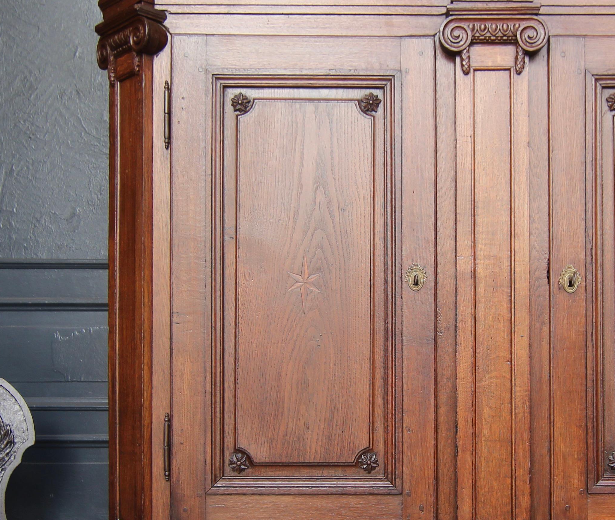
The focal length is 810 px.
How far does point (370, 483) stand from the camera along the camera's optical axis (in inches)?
67.9

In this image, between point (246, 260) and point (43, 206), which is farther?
point (43, 206)

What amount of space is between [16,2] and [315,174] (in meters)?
1.38

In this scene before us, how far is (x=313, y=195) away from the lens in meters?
1.81

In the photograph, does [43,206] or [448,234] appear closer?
[448,234]

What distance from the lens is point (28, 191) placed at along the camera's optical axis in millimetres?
2608

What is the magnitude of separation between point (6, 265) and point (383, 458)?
141cm

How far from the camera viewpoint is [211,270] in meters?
1.81

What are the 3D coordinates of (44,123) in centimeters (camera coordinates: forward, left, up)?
(263, 79, 41)

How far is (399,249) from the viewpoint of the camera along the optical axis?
5.82 feet

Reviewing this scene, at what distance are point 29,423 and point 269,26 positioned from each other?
3.89 feet

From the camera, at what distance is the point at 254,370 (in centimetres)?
178

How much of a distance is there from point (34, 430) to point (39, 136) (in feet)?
2.95

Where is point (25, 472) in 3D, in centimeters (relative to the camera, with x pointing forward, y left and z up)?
(249, 84, -64)

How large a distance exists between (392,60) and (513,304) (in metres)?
0.60

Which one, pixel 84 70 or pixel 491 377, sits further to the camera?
pixel 84 70

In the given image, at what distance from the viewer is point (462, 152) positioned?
1764mm

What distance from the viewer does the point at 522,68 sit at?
1.77 meters

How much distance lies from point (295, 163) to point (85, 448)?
1.21 m

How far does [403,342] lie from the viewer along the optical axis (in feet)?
5.72

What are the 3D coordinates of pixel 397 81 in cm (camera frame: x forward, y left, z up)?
(181, -20, 39)
